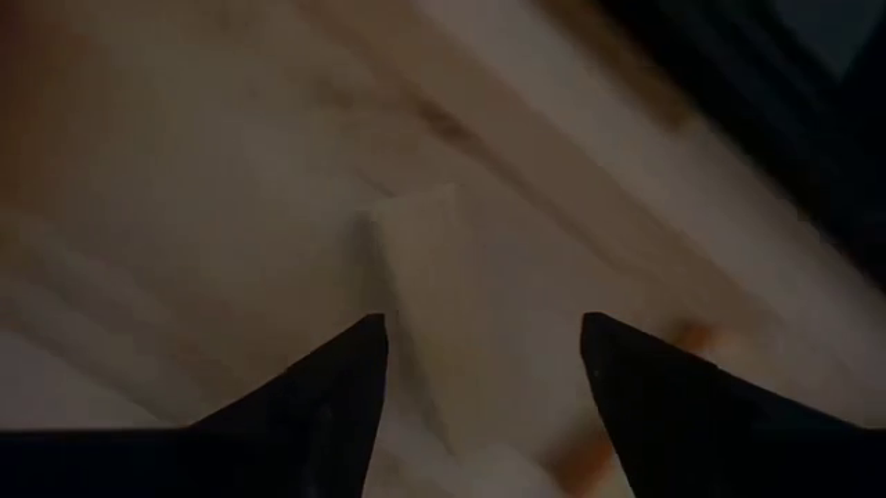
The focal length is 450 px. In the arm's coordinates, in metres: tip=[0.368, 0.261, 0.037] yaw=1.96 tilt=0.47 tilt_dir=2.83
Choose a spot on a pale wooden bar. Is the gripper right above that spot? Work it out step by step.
Pale wooden bar: at (422, 277)
Spot straight below the gripper: (458, 319)
Offset right in the image ≈ -0.010 m
Offset up in the image ≈ 0.012 m
Image right, in the arm's axes = (cos(yaw), sin(yaw)) = (cos(1.96), sin(1.96)) = (-0.379, 0.925)
Image up, in the arm's axes = (-sin(yaw), cos(yaw)) = (-0.925, -0.379)
Move = offset right × image right + offset up × image up = -0.010 × (-0.379, 0.925) + 0.012 × (-0.925, -0.379) = (-0.007, -0.014) m
Target = tip + move = (0.368, 0.261) + (-0.007, -0.014) = (0.361, 0.247) m
Length of the move = √((-0.007)² + (-0.014)²) = 0.016 m
Lined up (within 0.02 m)? 0.016 < 0.02, so yes
